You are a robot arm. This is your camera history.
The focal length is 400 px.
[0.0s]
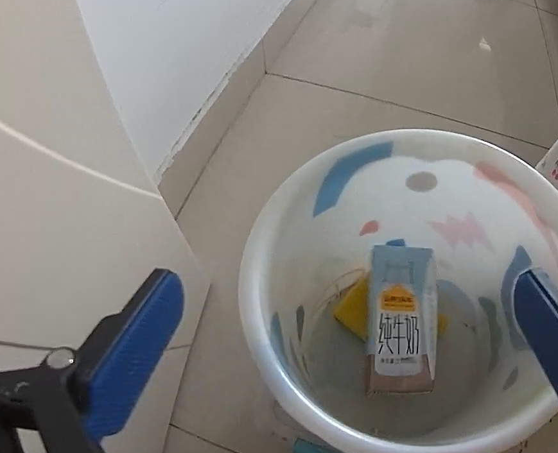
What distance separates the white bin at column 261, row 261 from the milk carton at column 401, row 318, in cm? The segment joining the white bin at column 261, row 261 and the milk carton at column 401, row 318 has a length of 13.6 cm.
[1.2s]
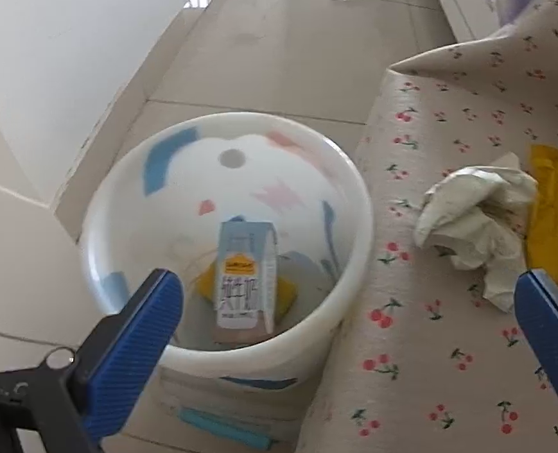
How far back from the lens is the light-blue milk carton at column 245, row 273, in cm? From where the picture was taken, the light-blue milk carton at column 245, row 273 is about 34.2 cm away.
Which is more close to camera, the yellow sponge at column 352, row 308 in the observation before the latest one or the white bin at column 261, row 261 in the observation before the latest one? When the yellow sponge at column 352, row 308 in the observation before the latest one and the white bin at column 261, row 261 in the observation before the latest one are compared by distance to the camera, the closer is the white bin.
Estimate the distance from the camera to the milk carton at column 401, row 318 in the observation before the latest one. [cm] The estimated depth of the milk carton at column 401, row 318 in the observation before the latest one from the camera is 27.8 cm.
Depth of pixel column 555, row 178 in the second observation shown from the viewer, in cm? In camera coordinates, pixel column 555, row 178 in the second observation shown has a depth of 22.6 cm.
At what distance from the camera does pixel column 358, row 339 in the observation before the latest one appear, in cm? Pixel column 358, row 339 in the observation before the latest one appears at a camera distance of 33.6 cm.
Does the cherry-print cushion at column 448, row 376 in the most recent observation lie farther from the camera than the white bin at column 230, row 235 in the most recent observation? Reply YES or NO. NO
